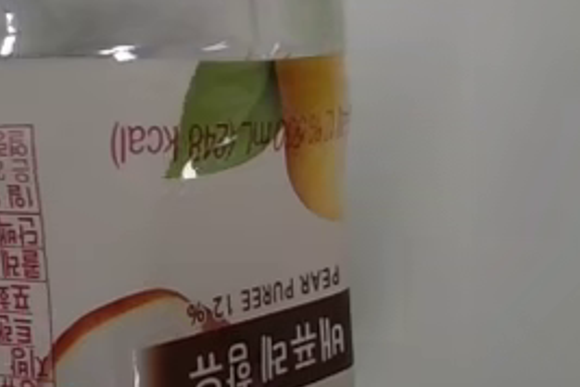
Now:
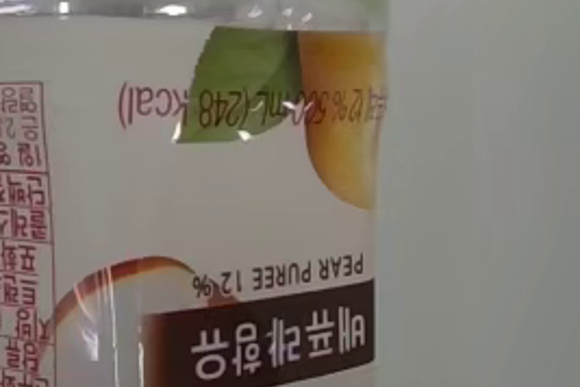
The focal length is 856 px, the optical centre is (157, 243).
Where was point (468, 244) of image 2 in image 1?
[558, 264]
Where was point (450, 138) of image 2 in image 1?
[556, 158]
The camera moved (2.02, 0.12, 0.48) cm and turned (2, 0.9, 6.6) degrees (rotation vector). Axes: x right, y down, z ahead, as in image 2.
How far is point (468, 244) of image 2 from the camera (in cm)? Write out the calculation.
In image 1: (558, 264)
Lens distortion: small
Without the rotation = (558, 264) rotated by (-2, -0.9, -6.6) degrees = (543, 248)
Disparity in x = 543 − 468 = 75 px
Pixels from centre = 543 − 157 = 386 px
Depth = (focal length × move right − pixels from centre × move ahead) ÷ disparity = (856 × 2.02 − 386 × 0.48) ÷ 75 = (1729.12 − 185.28) ÷ 75 = 1543.84 ÷ 75 = 20.6 cm
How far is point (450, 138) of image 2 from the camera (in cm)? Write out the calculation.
In image 1: (556, 158)
Lens distortion: small
Without the rotation = (556, 158) rotated by (-2, -0.9, -6.6) degrees = (528, 145)
Disparity in x = 528 − 450 = 78 px
Pixels from centre = 528 − 157 = 371 px
Depth = (focal length × move right − pixels from centre × move ahead) ÷ disparity = (856 × 2.02 − 371 × 0.48) ÷ 78 = (1729.12 − 178.08) ÷ 78 = 1551.04 ÷ 78 = 19.9 cm
